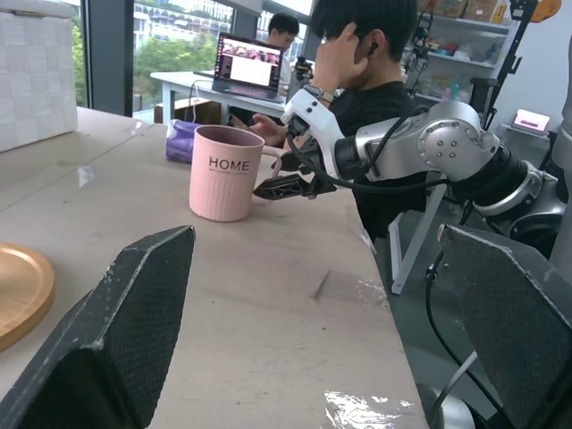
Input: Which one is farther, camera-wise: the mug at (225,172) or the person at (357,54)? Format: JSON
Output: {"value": "person"}
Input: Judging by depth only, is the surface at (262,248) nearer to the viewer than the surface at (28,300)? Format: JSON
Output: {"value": false}
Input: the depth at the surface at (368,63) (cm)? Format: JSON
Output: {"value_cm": 83.7}
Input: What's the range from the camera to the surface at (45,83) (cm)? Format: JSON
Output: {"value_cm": 52.8}
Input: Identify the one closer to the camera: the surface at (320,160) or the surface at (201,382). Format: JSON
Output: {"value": "surface at (201,382)"}
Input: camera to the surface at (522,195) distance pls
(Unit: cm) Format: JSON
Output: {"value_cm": 34.1}
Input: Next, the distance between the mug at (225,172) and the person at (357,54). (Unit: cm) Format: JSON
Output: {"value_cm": 57.4}
